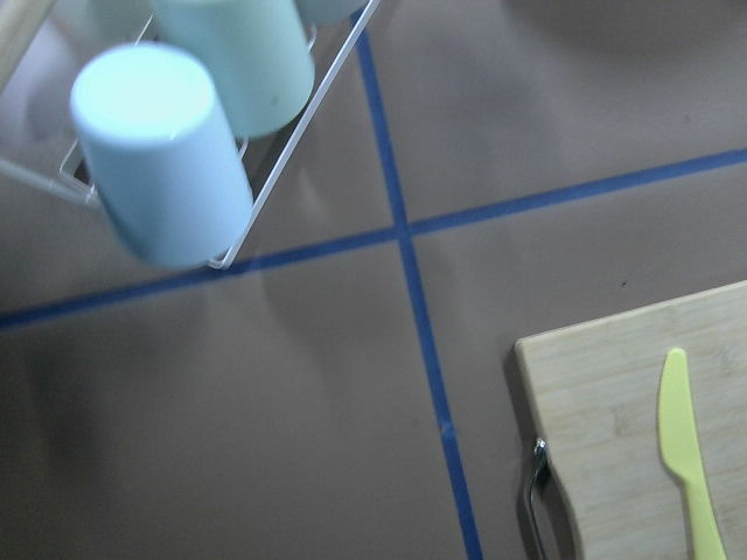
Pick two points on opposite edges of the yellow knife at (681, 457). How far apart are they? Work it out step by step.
Real size ≈ 2.1 cm
Edges: (665, 460), (699, 454)
Size in pixels = √((699 - 665)² + (460 - 454)²) = 35 px
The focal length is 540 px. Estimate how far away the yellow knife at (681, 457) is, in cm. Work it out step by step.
Distance from the camera = focal length · real size / size in pixels = 540 · 2.1 / 35 = 32.4 cm
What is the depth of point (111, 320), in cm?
36.5
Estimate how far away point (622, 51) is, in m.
0.371
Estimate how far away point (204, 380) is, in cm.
35.9
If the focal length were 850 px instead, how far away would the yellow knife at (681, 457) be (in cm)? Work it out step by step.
Distance from the camera = focal length · real size / size in pixels = 850 · 2.1 / 35 = 51.0 cm
